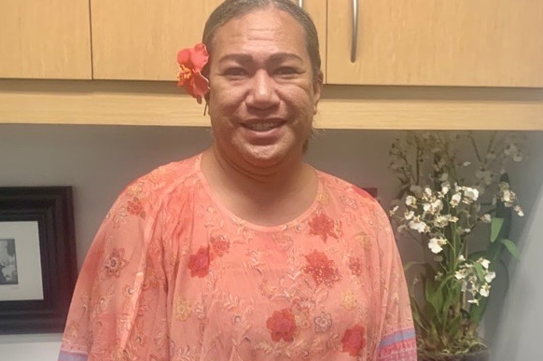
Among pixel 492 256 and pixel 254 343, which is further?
pixel 492 256

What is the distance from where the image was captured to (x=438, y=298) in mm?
1333

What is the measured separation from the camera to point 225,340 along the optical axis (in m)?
0.87

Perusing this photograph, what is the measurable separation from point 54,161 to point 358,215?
2.49ft

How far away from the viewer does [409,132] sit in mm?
1389

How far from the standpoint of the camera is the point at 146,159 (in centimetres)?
140

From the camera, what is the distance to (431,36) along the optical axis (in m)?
1.08

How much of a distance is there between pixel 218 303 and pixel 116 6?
1.79 ft

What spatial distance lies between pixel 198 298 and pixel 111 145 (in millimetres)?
637

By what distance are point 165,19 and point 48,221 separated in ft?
1.92

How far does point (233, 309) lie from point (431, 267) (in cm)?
67

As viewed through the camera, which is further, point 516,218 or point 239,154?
point 516,218

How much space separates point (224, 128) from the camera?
0.90 meters

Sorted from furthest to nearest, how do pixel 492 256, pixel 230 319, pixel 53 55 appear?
pixel 492 256
pixel 53 55
pixel 230 319

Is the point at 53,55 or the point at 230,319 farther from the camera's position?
the point at 53,55

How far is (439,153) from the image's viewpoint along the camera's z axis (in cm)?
137

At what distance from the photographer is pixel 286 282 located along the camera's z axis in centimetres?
90

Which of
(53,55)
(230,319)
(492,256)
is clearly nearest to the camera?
(230,319)

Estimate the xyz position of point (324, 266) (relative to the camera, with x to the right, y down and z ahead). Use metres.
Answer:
(0.08, 0.13, 0.93)

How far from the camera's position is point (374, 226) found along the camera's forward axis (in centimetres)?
101

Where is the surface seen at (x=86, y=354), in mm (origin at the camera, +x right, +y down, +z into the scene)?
(-286, 268, 926)

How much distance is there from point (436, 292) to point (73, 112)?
86 centimetres

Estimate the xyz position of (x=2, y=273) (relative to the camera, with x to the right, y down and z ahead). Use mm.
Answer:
(-619, 215, 1379)
